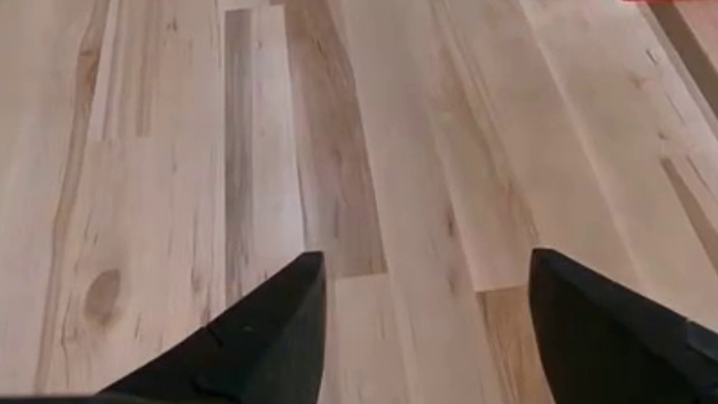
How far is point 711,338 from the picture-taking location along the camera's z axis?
7.2 centimetres

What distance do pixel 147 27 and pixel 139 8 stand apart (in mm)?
26

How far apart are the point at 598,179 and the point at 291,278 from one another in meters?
0.306

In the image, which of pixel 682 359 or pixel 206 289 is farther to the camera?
pixel 206 289

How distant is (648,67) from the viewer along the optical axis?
40.3 cm

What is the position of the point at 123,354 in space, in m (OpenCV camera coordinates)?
(-0.121, 0.078, 0.308)

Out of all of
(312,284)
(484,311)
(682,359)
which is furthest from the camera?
(484,311)

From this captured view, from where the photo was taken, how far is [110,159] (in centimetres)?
37.7

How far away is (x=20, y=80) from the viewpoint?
1.368 ft

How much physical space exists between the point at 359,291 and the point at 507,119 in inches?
6.07

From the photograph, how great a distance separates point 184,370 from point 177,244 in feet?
0.954

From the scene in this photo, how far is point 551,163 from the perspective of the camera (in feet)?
1.188

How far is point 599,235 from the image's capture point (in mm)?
334

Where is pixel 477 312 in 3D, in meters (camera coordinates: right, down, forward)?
(0.063, 0.059, 0.312)

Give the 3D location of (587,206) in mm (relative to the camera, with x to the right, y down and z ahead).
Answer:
(136, 3, 344)

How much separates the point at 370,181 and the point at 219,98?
0.125 metres

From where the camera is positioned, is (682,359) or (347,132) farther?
(347,132)

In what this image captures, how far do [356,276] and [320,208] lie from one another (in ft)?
0.163

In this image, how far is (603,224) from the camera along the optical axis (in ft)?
1.109

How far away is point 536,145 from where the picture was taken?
37.0 centimetres

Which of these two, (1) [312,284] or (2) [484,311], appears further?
(2) [484,311]

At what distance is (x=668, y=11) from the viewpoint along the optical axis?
0.224 meters

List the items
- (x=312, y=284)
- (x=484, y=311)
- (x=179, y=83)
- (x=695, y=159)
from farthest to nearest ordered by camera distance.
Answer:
(x=179, y=83) > (x=695, y=159) > (x=484, y=311) > (x=312, y=284)
